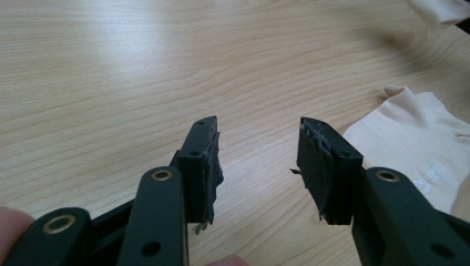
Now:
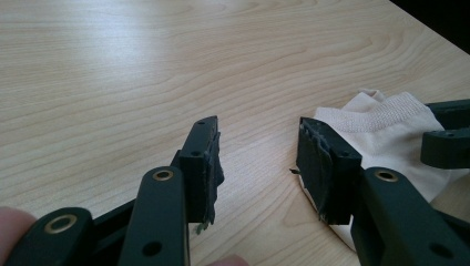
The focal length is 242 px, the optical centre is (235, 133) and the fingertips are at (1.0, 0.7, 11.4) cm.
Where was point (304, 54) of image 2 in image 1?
[327, 51]
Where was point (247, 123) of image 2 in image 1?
[273, 119]
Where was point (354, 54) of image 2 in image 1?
[377, 51]
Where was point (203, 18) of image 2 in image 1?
[225, 13]
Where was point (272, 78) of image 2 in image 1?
[296, 74]
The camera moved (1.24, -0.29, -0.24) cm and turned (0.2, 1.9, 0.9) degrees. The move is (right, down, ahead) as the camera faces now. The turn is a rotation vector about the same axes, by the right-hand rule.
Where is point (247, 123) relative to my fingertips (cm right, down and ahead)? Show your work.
Same point in image 1: (273, 119)
Lens distortion: small
Without the rotation = (273, 119) rotated by (-0.2, -1.9, -0.9) degrees = (265, 119)
Parallax in x = 265 - 247 = 18 px
Pixels from centre = 265 - 235 = 30 px
Depth = (focal length * move right - pixels from centre * move ahead) / parallax = (242 * 1.24 - 30 * (-0.24)) / 18 = (300.08 - (-7.2)) / 18 = 307.28 / 18 = 17.1 cm
Right of the camera = (x - centre x) * depth / focal length = (247 - 235) * 17.1 / 242 = 0.8 cm
Down from the camera = (y - centre y) * depth / focal length = (123 - 133) * 17.1 / 242 = -0.7 cm
From the fingertips = (right, down, depth) - fingertips = (0.8, -0.7, 17.1) - (1.0, 0.7, 11.4) = (-0.2, -1.4, 5.7) cm
Between the fingers? no
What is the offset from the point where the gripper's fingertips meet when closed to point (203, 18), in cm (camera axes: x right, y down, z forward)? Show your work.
Same point in image 1: (225, 13)
Lens distortion: small
Without the rotation = (225, 13) rotated by (-0.2, -1.9, -0.9) degrees = (215, 14)
Parallax in x = 215 - 203 = 12 px
Pixels from centre = 215 - 235 = -20 px
Depth = (focal length * move right - pixels from centre * move ahead) / parallax = (242 * 1.24 - (-20) * (-0.24)) / 12 = (300.08 - 4.8) / 12 = 295.28 / 12 = 24.6 cm
Right of the camera = (x - centre x) * depth / focal length = (203 - 235) * 24.6 / 242 = -3.3 cm
Down from the camera = (y - centre y) * depth / focal length = (18 - 133) * 24.6 / 242 = -11.7 cm
From the fingertips = (right, down, depth) - fingertips = (-3.3, -11.7, 24.6) - (1.0, 0.7, 11.4) = (-4.3, -12.4, 13.2) cm
Between the fingers? no
